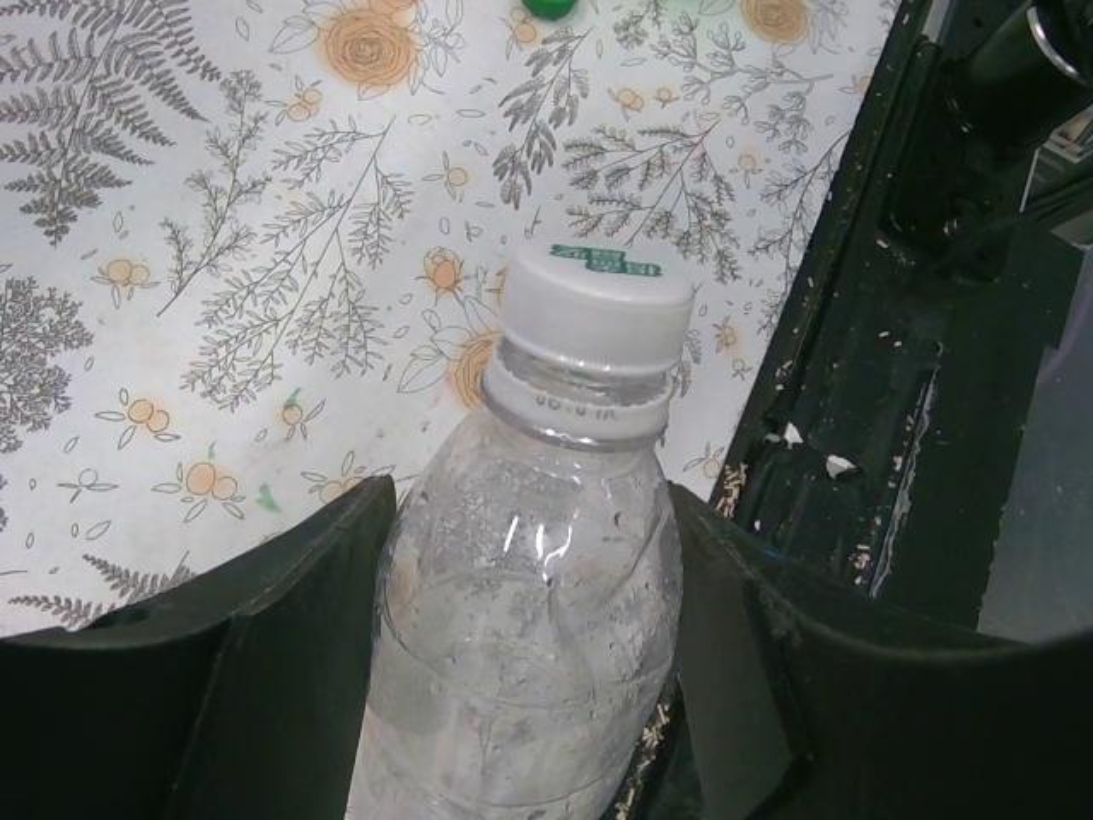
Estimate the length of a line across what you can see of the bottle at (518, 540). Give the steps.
Actual size ≈ 5.3 cm
Endpoints: (395, 523), (680, 563)
Size in the image = √((680 − 395)² + (563 − 523)²) = 288 px
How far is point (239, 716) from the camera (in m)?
0.07
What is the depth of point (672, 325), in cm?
9.8
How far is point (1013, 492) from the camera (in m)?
0.33
